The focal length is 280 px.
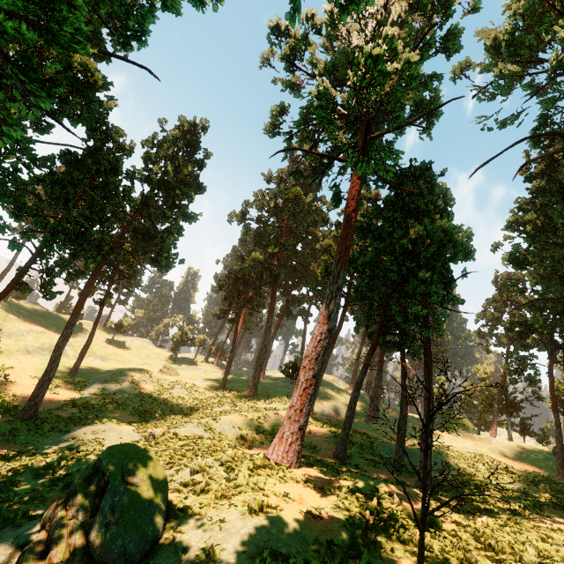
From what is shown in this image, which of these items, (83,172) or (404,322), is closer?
(404,322)

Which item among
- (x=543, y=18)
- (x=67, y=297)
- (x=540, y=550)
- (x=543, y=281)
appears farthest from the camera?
(x=67, y=297)

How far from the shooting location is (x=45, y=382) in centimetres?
2081

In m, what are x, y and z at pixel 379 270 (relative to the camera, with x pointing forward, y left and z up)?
(20.91, -7.22, 0.82)

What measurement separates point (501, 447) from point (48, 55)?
182 ft

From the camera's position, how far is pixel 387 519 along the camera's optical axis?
9.53 metres

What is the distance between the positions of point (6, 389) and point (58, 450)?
13.6 metres

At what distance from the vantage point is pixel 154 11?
17.0m

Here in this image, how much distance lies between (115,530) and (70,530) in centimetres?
104

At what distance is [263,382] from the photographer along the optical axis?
4438cm

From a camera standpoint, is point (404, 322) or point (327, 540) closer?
point (327, 540)

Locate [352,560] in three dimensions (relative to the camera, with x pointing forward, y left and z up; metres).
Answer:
(7.17, -1.78, -7.09)

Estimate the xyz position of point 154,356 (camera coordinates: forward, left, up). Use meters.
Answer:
(54.41, 24.57, -14.37)

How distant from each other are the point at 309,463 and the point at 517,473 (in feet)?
78.9

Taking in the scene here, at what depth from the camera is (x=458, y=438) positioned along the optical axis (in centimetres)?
3653

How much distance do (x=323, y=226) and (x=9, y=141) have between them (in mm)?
40653

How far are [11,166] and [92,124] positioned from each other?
6.66 metres

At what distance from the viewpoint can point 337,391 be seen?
47.4 m

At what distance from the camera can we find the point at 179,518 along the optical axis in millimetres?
8578

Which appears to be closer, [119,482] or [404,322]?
[119,482]

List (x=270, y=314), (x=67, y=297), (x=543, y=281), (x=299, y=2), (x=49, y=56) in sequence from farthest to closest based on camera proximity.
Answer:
1. (x=67, y=297)
2. (x=270, y=314)
3. (x=543, y=281)
4. (x=49, y=56)
5. (x=299, y=2)

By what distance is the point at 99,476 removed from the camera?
8.34 metres

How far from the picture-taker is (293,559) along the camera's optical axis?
6.97 metres
